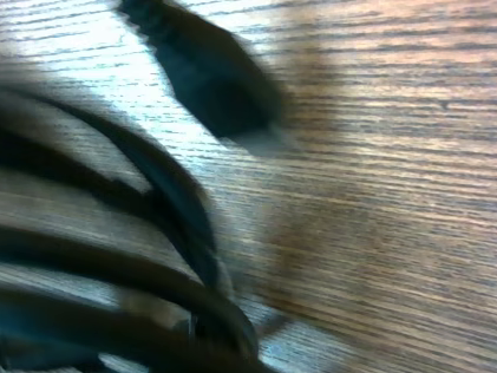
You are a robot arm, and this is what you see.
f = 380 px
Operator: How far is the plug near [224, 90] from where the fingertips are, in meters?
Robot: 0.066m.
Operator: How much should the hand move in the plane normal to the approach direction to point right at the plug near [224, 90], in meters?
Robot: Right by 0.006m and up by 0.054m.
